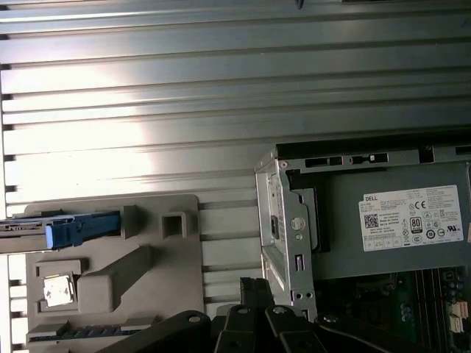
What is the true length of the white label, not its size in pixels in millimetres? Digits only.
78
How wide is the white label, so I know how far to open the claw in millimetres? Digits only.
42
what is distance of the grey moulded fixture to the camera
Use millimetres. Digits only.
236
depth check: the white label vs the small square silvery chip, which is farther
small square silvery chip
